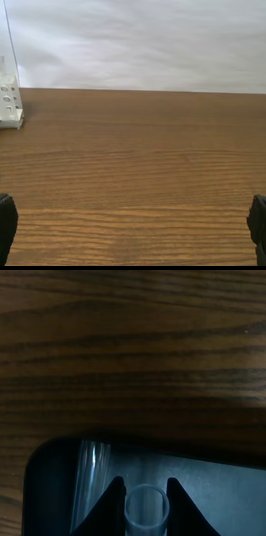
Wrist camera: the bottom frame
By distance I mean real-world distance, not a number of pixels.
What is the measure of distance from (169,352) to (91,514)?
0.096 m

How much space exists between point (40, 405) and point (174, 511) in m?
0.108

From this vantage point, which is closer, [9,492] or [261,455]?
[261,455]

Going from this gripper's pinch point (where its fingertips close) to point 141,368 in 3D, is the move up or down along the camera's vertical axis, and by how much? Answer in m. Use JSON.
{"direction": "up", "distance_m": 0.056}

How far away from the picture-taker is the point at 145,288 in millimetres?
133

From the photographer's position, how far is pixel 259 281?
0.415 feet

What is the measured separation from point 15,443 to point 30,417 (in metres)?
0.020

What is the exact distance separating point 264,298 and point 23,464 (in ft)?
0.571

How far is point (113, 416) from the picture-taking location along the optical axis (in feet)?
0.474

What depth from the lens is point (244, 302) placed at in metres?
0.128

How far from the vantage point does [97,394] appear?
0.144 meters

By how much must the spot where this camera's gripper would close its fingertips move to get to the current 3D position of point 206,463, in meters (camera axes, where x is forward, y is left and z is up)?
(0.043, -0.038, 0.000)

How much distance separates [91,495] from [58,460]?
30 mm

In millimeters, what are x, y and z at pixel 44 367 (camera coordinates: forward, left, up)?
(146, 53, 21)

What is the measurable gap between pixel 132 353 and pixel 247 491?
0.353 ft

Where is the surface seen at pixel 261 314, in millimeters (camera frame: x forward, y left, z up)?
(128, -71, 49)

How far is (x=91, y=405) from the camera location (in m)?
0.145

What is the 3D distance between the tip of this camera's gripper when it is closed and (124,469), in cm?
4.8

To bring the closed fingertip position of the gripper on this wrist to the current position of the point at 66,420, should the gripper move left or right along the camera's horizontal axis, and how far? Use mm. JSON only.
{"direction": "left", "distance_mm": 46}

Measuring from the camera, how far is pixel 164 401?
0.140 m

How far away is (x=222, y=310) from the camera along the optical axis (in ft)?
0.427

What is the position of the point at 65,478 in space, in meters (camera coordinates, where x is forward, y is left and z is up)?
(0.152, 0.042, -0.048)

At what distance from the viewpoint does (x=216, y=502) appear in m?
0.143

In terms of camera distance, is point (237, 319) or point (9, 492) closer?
point (237, 319)

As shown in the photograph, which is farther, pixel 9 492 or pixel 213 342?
pixel 9 492
